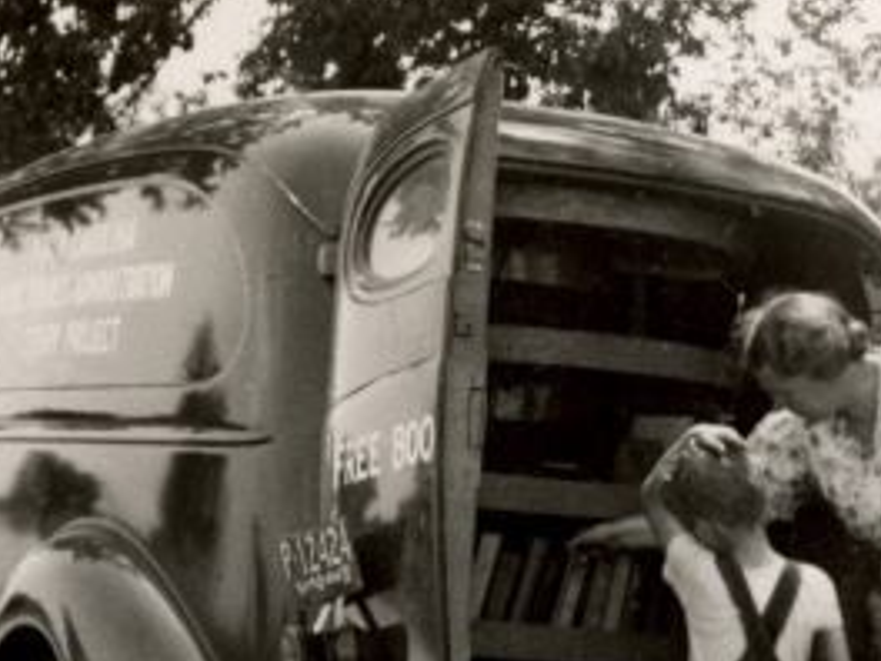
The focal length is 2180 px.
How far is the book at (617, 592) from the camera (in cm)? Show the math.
Edges: (626, 554), (612, 630)
Real size ~ 20.3 cm
Size in the image = sqrt((626 - 612)**2 + (630 - 554)**2) = 77 px
Distance from the camera = focal length * real size / size in the image = 2180 * 20.3 / 77 = 574.7 cm
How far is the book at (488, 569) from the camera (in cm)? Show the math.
Edges: (494, 531), (473, 615)
Real size ~ 22.2 cm
Size in the image = sqrt((494 - 473)**2 + (615 - 531)**2) = 87 px
Distance from the camera = focal length * real size / size in the image = 2180 * 22.2 / 87 = 556.3 cm
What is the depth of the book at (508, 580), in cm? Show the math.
Edges: (523, 540), (490, 620)
Real size ~ 22.3 cm
Size in the image = sqrt((523 - 490)**2 + (620 - 540)**2) = 87 px
Distance from the camera = focal length * real size / size in the image = 2180 * 22.3 / 87 = 558.8 cm
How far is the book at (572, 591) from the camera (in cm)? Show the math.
Edges: (578, 547), (556, 626)
Real size ~ 21.3 cm
Size in the image = sqrt((578 - 556)**2 + (626 - 547)**2) = 82 px
Distance from the camera = focal length * real size / size in the image = 2180 * 21.3 / 82 = 566.3 cm
